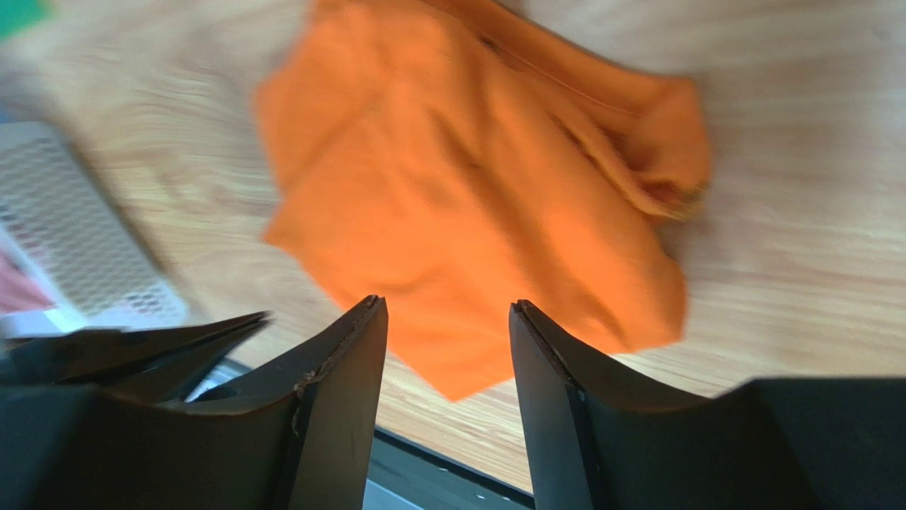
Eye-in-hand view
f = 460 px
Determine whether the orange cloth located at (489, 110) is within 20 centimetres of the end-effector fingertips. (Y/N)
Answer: Y
